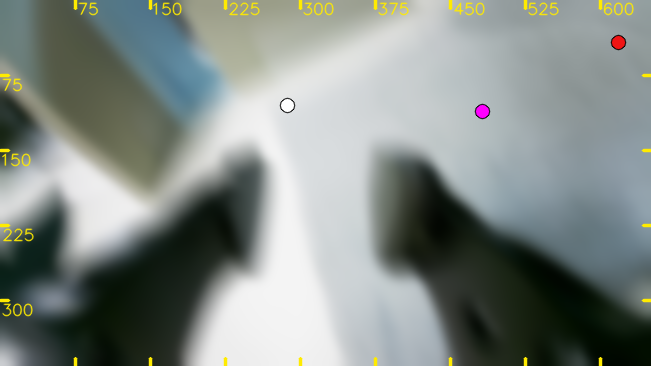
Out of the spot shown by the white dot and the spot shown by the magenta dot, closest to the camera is the spot shown by the magenta dot.
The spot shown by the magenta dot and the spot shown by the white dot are 33.7 cm apart.
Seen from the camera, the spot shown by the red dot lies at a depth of 32.7 cm.
